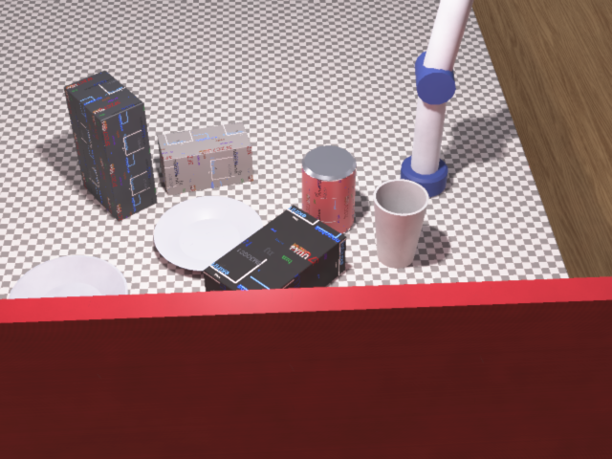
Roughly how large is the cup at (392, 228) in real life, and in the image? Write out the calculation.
True span ≈ 11.8 cm
Endpoints: (383, 264), (405, 179)
Apparent span = √((405 − 383)² + (264 − 179)²) = 88 px
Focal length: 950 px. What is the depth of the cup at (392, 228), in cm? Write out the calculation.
Depth = focal length × true span / apparent span = 950 × 11.8 / 88 = 127.4 cm
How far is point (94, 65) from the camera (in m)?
1.64
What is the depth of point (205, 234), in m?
1.32
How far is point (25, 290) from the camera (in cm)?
122.6
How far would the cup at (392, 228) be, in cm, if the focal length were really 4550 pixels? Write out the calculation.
Depth = focal length × true span / apparent span = 4550 × 11.8 / 88 = 610.1 cm
